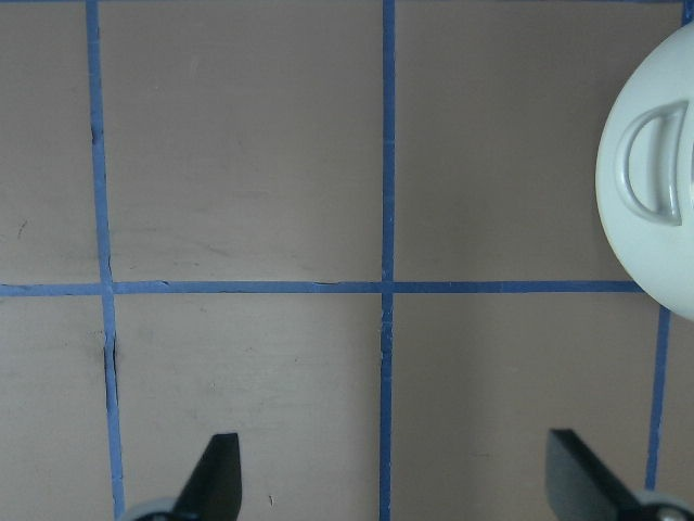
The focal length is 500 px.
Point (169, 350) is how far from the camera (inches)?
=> About 17.1 inches.
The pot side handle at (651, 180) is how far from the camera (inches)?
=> About 12.4 inches.
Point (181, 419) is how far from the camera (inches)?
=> About 17.3 inches.
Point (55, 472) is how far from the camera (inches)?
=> About 17.6 inches.
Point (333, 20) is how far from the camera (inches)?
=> About 15.8 inches.
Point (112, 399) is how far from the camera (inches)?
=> About 17.3 inches.
